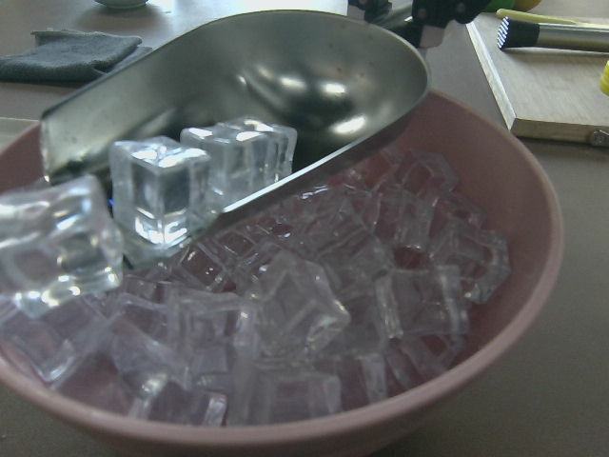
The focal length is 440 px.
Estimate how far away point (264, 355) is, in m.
0.153
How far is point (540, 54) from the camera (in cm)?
47.7
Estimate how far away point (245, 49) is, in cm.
20.9
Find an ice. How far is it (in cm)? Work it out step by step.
Location: (60, 237)
Opposite edges: (45, 188), (68, 299)
Size in pixels = sqrt((68 - 45)^2 + (299 - 188)^2) = 113 px
Real size ≈ 3.8 cm
Distance = focal length * real size / size in pixels = 440 * 3.8 / 113 = 14.8 cm
